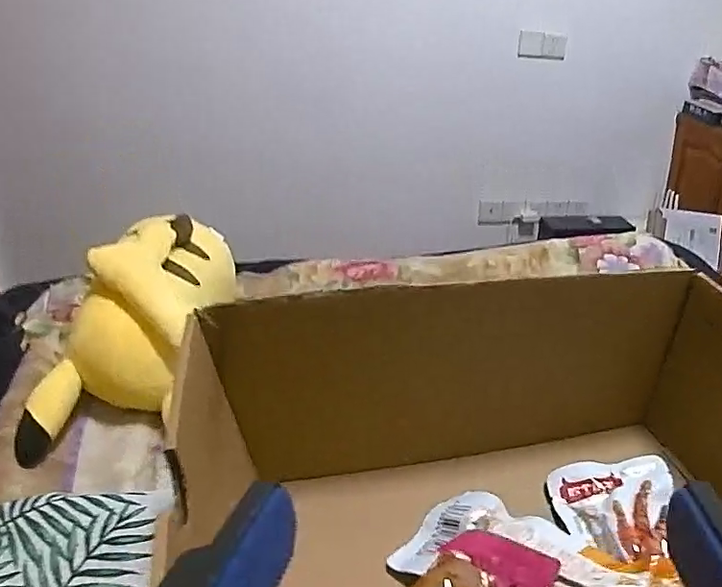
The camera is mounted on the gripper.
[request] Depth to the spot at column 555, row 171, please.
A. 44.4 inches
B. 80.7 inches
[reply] B
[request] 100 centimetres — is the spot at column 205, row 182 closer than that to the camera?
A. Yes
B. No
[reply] B
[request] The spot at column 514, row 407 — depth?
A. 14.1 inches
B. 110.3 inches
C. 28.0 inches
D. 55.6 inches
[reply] A
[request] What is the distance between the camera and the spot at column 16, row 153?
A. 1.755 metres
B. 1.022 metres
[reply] A
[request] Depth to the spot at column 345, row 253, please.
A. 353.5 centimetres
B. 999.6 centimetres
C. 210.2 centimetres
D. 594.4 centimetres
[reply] C
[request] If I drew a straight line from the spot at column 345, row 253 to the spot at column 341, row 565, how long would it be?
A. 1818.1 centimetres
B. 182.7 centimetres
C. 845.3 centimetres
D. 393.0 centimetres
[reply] B
